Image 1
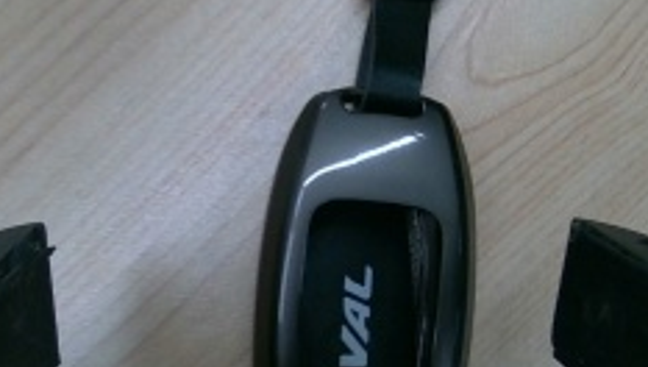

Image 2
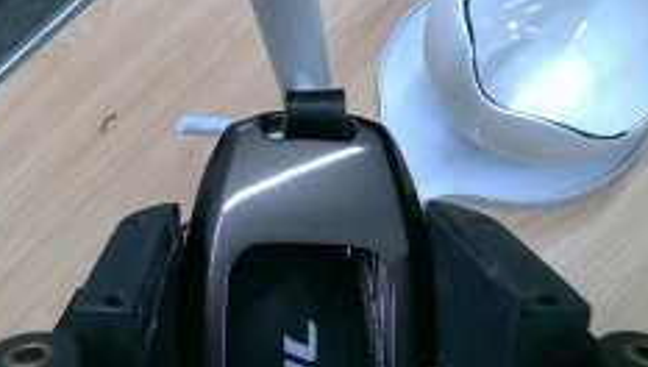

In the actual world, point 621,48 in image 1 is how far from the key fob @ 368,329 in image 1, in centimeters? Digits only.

9

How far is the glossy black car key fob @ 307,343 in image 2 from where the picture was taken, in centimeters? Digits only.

9

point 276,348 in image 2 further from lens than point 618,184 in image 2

No

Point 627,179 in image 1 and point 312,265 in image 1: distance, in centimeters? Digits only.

7

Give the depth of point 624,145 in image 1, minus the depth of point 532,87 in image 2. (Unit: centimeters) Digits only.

-26

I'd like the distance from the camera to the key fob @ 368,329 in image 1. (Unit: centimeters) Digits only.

11

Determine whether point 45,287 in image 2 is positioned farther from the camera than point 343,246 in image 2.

Yes

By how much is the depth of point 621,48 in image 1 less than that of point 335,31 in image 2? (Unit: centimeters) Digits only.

30

